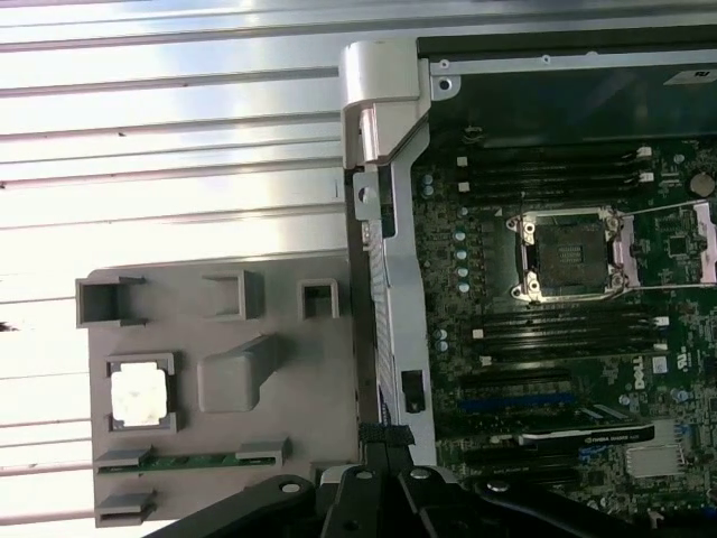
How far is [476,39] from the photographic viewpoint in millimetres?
212

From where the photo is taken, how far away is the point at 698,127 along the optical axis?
0.345 metres

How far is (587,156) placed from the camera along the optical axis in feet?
1.194

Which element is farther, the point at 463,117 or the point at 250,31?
the point at 250,31

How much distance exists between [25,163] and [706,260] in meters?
0.540

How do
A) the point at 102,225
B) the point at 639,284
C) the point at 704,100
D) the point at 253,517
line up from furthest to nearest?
the point at 102,225 → the point at 639,284 → the point at 704,100 → the point at 253,517

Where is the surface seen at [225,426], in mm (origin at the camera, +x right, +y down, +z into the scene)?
(-109, 125, 363)

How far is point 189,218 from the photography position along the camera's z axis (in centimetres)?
37.6

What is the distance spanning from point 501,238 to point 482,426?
0.488 feet

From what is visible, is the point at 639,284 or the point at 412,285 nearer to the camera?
the point at 412,285

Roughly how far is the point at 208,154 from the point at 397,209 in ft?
0.736

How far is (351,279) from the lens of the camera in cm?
36.3

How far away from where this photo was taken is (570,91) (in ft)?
0.822

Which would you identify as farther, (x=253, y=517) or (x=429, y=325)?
(x=429, y=325)

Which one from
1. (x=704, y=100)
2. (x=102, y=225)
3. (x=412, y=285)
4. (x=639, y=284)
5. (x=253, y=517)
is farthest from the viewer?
(x=102, y=225)

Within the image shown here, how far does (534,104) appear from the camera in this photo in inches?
10.75

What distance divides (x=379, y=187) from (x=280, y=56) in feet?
0.747

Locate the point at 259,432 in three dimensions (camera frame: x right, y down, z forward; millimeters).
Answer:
(-81, 130, 364)

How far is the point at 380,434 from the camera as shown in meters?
0.152

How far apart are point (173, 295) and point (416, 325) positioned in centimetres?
24.1

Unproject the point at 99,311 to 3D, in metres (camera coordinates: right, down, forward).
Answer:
(-0.203, 0.029, 0.344)

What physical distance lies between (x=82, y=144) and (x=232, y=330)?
20.6 centimetres

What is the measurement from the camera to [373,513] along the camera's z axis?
0.091m
